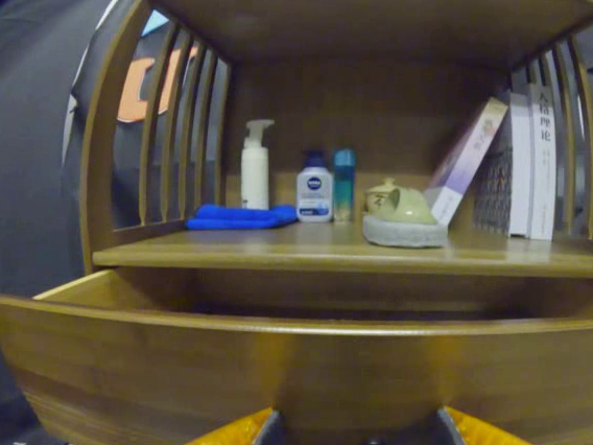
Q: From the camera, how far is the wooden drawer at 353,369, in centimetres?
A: Roughly 12.4 cm from the viewpoint.
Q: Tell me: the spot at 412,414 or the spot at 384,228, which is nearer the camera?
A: It's the spot at 412,414.
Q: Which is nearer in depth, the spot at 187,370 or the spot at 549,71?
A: That's the spot at 187,370.
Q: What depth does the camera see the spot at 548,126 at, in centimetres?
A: I'd say 36.7 cm.
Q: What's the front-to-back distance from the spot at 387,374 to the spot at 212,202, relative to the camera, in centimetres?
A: The gap is 48.9 cm.
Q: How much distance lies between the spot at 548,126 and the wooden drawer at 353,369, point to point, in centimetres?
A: roughly 46.4 cm
